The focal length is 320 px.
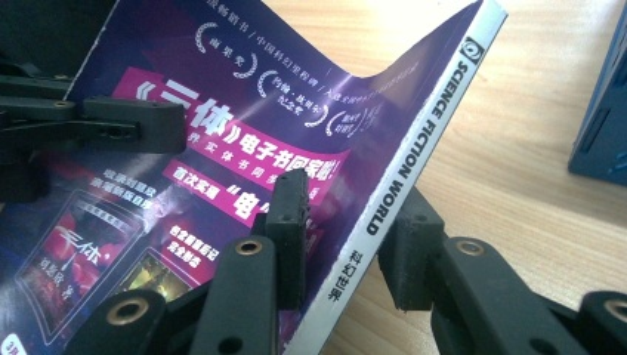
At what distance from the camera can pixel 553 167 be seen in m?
0.16

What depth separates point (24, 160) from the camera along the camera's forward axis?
0.435 feet

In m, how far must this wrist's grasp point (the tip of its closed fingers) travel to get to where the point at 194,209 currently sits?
0.08

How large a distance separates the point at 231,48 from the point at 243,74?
1.4cm

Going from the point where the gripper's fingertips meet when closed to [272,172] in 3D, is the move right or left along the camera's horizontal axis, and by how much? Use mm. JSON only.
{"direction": "left", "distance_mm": 28}

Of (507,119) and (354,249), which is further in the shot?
(507,119)

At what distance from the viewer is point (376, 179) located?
0.07m

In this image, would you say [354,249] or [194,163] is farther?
[194,163]

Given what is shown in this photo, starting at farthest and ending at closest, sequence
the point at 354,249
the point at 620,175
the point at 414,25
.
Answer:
the point at 414,25, the point at 620,175, the point at 354,249

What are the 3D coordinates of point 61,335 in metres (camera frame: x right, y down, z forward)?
(-0.098, 0.062, 0.125)

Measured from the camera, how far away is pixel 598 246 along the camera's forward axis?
0.13 meters

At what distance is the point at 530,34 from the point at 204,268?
26.0 cm

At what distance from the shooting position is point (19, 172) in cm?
13.3

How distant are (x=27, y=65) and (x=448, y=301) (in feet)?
0.70

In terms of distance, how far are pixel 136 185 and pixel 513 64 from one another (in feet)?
0.79

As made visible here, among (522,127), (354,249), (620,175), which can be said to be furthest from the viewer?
(522,127)

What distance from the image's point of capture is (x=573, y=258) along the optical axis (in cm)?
13.0

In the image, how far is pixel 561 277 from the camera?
0.13m

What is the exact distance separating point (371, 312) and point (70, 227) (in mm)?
143

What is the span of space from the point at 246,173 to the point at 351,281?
0.10 m

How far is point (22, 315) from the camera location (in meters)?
0.14

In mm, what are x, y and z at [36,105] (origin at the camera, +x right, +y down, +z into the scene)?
(-107, -28, 123)

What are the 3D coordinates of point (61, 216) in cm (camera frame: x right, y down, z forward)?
(-11.8, 1.9, 14.9)

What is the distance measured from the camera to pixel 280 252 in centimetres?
7.2

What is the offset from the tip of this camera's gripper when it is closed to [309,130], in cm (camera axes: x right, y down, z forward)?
(-1.0, -3.0, 5.1)

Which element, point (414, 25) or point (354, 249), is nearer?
point (354, 249)

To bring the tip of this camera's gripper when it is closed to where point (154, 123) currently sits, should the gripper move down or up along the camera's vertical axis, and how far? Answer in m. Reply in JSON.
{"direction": "up", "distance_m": 0.030}
